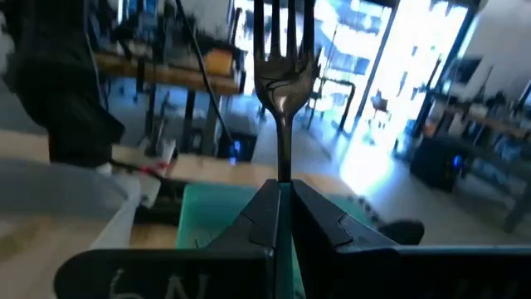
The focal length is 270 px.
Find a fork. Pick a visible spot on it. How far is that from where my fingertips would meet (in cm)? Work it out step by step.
Where the fingertips would meet: pixel (290, 193), depth ≈ 10.9 cm
Fork: pixel (283, 74), depth ≈ 10.9 cm
Forward = object depth - fingertip depth = 10.9 - 10.9 = 0.0 cm
Right of the fingertips ≈ -0.3 cm
Down from the fingertips ≈ -4.7 cm
Straight-line distance = √(forward² + right² + down²) = √(0.0² + (-0.3)² + (-4.7)²) = 4.7 cm
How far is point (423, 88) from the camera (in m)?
3.700
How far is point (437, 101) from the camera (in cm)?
343.6
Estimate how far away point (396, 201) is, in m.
2.523
